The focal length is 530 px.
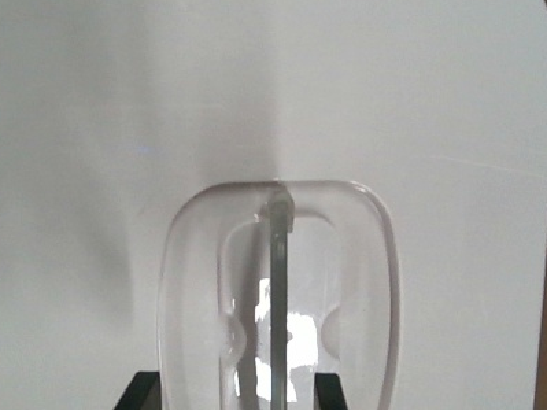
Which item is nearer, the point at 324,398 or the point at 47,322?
the point at 324,398

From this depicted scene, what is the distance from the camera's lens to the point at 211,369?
21.0cm

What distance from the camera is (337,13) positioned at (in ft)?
0.645

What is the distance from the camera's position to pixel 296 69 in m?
0.197

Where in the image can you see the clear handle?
(278, 335)

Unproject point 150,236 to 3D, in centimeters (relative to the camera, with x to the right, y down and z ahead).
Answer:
(-4.6, 1.2, 19.7)

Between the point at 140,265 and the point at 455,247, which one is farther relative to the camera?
the point at 455,247

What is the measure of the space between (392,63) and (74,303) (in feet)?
0.492

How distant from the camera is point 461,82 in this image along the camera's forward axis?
0.210 m

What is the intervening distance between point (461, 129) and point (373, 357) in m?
0.100

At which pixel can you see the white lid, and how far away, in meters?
(73,159), 0.189 meters

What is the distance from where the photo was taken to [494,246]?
0.223 meters

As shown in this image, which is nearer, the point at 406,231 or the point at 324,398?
the point at 324,398

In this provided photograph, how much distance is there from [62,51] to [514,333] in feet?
0.702

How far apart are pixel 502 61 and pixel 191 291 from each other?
0.152 meters

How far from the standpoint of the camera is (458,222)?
0.717ft

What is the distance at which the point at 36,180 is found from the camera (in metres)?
0.188

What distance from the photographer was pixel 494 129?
0.215 m

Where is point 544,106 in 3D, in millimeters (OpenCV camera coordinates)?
(111, -40, 217)
